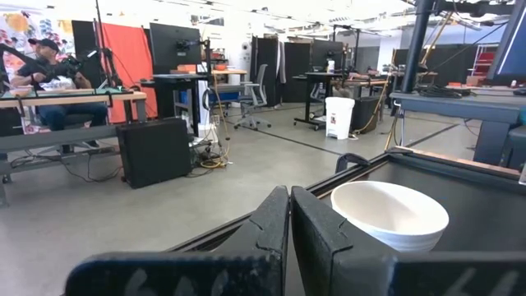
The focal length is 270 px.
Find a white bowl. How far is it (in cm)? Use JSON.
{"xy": [391, 210], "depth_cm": 41.1}
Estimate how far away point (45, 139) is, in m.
2.154
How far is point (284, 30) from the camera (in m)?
5.802
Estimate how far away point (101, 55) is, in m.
2.679
